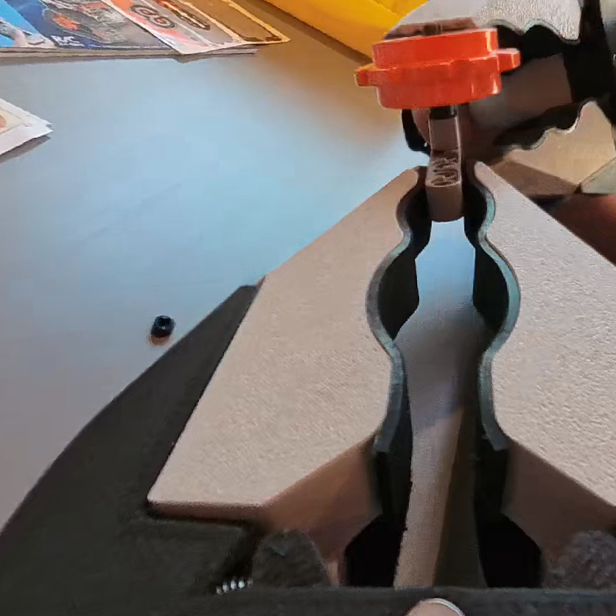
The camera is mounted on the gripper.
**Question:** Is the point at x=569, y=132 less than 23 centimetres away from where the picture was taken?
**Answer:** yes

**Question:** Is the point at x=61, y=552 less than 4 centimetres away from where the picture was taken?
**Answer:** no

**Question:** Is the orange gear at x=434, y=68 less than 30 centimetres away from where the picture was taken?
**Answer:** yes

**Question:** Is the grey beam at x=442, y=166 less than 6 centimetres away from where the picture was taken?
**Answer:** no

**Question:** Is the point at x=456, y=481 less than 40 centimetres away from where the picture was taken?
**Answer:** yes

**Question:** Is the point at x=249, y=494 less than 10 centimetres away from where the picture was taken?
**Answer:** yes

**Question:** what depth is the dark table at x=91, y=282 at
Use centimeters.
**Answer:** 25.4 centimetres

